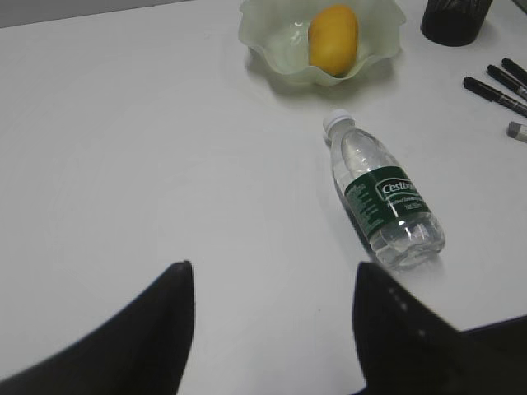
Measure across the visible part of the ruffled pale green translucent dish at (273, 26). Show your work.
True size ~ 18.6 cm
Opposite edges: (243, 43), (398, 43)
Apparent size = 398 - 243 = 155 px
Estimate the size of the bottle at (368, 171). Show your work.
True size ~ 17.6 cm
Opposite edges: (334, 111), (421, 263)
Apparent size = sqrt((421 - 334)**2 + (263 - 111)**2) = 175 px
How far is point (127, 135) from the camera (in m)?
0.47
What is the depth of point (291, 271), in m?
0.36
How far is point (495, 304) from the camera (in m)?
0.34
